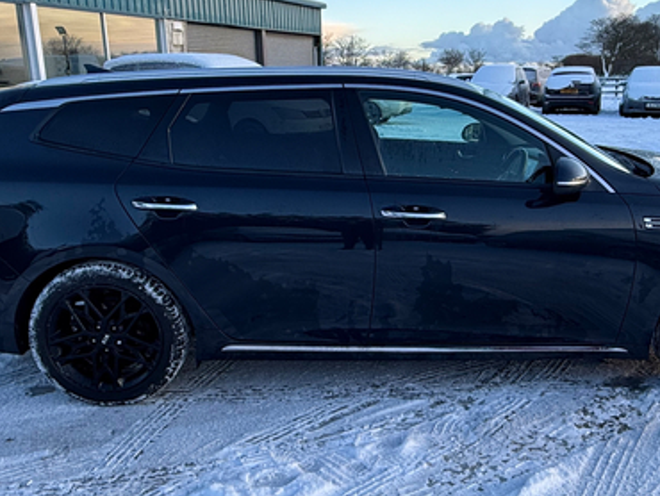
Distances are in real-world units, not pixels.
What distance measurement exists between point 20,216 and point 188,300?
0.87 m

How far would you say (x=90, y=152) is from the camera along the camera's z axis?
10.6ft

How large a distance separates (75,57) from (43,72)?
3.99 ft

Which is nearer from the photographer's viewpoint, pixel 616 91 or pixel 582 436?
pixel 582 436

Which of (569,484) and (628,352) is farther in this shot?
(628,352)

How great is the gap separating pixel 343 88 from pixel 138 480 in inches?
77.5

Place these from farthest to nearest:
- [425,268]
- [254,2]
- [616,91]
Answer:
[616,91], [254,2], [425,268]

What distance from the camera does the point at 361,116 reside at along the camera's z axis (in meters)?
3.14

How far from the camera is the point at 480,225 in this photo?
297 cm

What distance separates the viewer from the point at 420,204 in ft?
9.79

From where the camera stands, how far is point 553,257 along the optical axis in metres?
2.99

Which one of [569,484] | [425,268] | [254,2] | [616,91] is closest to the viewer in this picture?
[569,484]

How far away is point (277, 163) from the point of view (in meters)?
3.14

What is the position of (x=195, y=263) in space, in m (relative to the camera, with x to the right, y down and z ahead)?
(-0.63, 0.07, 3.13)

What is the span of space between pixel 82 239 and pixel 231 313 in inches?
30.1

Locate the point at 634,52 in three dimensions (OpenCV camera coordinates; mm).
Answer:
(26767, -17191, 55564)

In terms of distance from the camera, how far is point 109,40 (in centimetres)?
1640

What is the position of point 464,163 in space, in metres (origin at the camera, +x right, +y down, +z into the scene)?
(0.65, -0.41, 3.11)

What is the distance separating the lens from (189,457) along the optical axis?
112 inches

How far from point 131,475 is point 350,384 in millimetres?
1180

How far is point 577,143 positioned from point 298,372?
1899 mm

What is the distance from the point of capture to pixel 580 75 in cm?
2102
